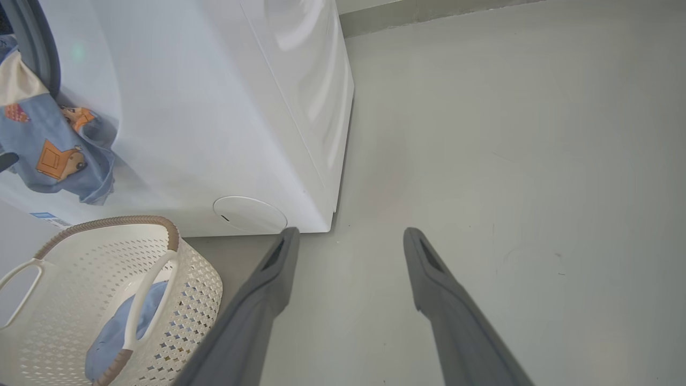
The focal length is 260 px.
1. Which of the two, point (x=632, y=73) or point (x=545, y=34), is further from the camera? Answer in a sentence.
Of point (x=632, y=73) and point (x=545, y=34), the more distant from the viewpoint is point (x=545, y=34).
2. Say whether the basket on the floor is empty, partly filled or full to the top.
Partly filled
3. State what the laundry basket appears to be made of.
The laundry basket appears to be made of plastic.
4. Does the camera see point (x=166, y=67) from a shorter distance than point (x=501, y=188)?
Yep
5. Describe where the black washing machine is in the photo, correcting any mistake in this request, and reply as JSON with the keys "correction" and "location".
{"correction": "The washing machine is white, not black.", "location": "upper left"}
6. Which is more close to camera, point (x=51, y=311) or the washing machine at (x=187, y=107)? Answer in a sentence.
Of the washing machine at (x=187, y=107) and point (x=51, y=311), the one nearer the lens is the washing machine at (x=187, y=107).
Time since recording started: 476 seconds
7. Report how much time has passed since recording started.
476 seconds
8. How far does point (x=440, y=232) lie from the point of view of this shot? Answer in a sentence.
The photo places point (x=440, y=232) at a depth of 37.9 cm.
